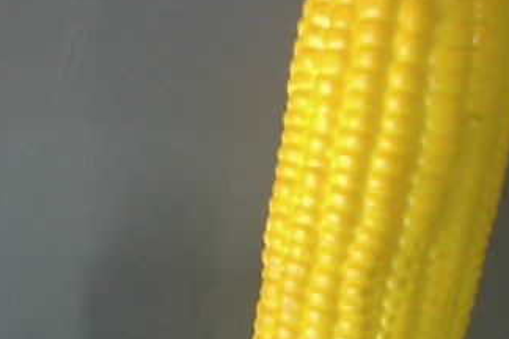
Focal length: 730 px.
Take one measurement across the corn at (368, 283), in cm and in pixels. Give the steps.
Actual size ~ 4.6 cm
Edges: (263, 266), (471, 300)
Size in the image = sqrt((471 - 263)**2 + (300 - 266)**2) = 211 px
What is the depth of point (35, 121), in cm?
17.9
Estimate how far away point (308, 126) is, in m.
0.15
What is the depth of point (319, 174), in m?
0.15
